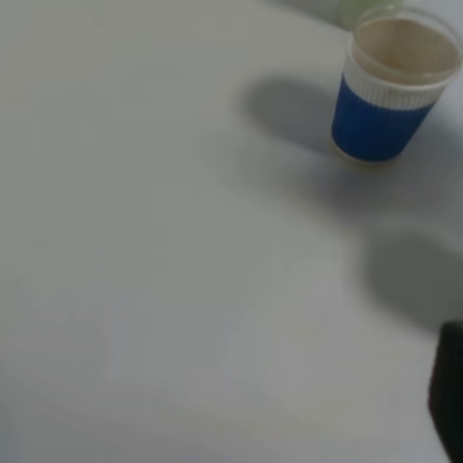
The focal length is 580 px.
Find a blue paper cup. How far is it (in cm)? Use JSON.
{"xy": [403, 50], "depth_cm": 43.4}
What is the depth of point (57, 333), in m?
0.396
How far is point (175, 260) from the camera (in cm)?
43.4
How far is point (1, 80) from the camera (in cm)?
57.6
